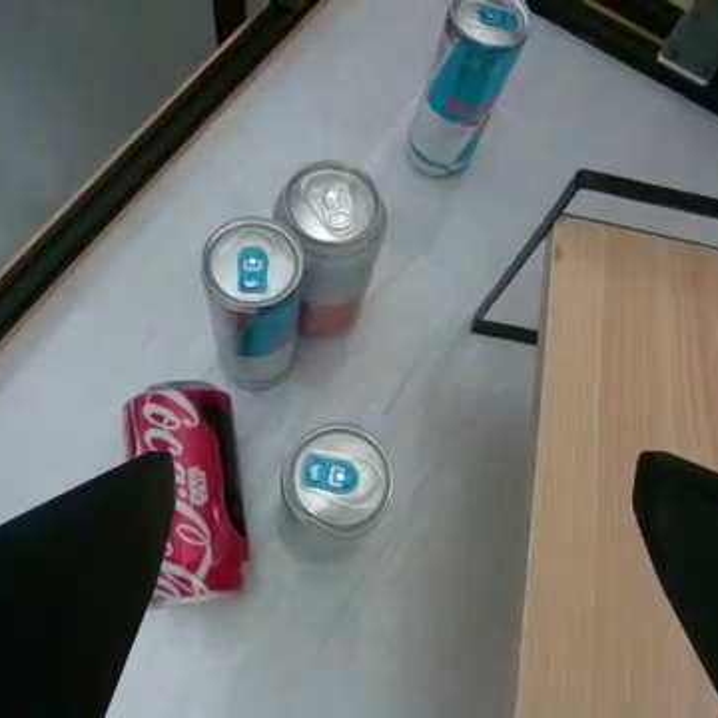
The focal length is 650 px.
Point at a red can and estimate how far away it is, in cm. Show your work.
Location: (180, 411)
Endpoints: (173, 381), (199, 599)
Size in the image = sqrt((199 - 173)^2 + (599 - 381)^2) = 220 px
Real size ≈ 12.0 cm
Depth = focal length * real size / size in the image = 650 * 12.0 / 220 = 35.5 cm
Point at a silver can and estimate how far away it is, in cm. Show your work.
Location: (250, 260)
Endpoints: (210, 303), (298, 303)
Size in the image = 298 - 210 = 88 px
Real size ≈ 4.5 cm
Depth = focal length * real size / size in the image = 650 * 4.5 / 88 = 33.2 cm
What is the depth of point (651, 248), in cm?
33.7
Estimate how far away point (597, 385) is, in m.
0.307
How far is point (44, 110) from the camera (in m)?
1.491
